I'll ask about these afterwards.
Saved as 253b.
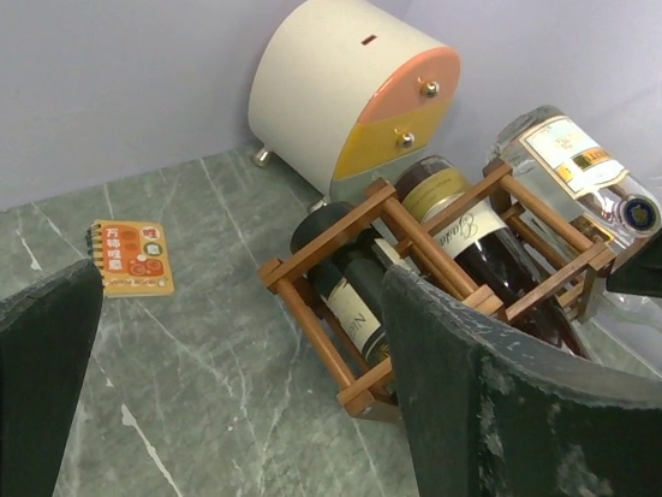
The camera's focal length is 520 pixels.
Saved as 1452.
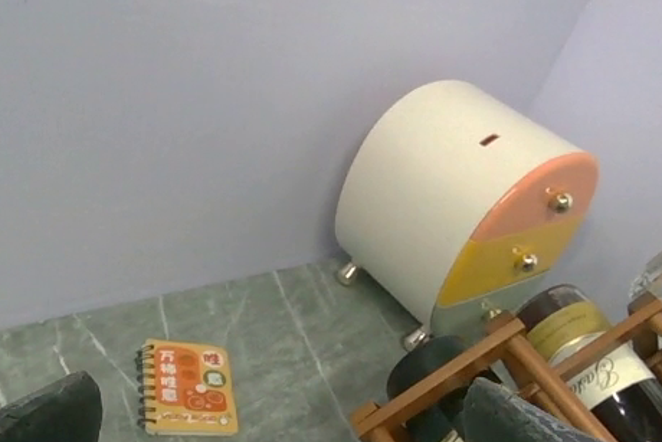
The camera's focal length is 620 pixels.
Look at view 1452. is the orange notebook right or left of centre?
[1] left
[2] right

1

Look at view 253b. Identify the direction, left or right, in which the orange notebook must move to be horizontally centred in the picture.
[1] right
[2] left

1

